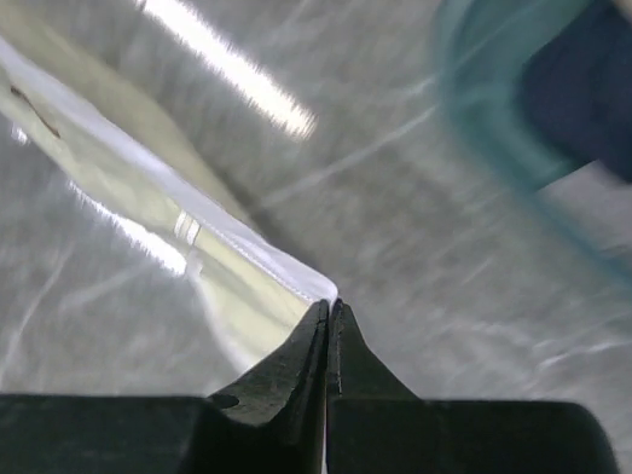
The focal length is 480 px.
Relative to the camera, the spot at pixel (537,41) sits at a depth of 13.5 inches.
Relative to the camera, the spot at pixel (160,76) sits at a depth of 14.3 inches.
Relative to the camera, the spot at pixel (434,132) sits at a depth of 13.9 inches.
